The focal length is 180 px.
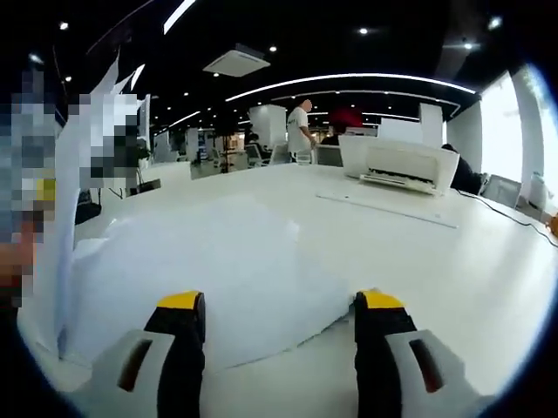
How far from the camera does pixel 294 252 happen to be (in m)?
0.177

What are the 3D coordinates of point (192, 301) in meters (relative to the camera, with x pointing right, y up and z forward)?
(-0.049, -0.051, 0.086)

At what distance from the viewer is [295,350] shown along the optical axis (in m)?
0.079

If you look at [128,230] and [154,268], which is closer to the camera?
[154,268]

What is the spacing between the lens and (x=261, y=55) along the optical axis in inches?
90.52

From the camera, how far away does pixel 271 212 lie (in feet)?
0.919

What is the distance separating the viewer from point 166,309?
73mm

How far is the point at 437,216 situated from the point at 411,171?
0.305 metres

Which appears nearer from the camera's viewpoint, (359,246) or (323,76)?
(359,246)

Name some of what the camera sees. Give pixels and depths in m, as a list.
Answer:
- distant white printer [401,165]: 0.492 m
- flat white sheets [209,269]: 0.149 m

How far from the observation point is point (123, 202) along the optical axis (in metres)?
0.359

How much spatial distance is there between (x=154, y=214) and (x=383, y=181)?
557 mm

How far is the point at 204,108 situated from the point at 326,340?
5.679 meters

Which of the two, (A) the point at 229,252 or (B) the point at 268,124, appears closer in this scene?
(A) the point at 229,252

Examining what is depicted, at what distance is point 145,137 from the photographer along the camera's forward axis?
2.348 meters

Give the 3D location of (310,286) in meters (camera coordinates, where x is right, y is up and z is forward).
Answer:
(0.024, -0.057, 0.129)

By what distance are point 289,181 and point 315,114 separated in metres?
5.064

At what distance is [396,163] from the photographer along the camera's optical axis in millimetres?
499
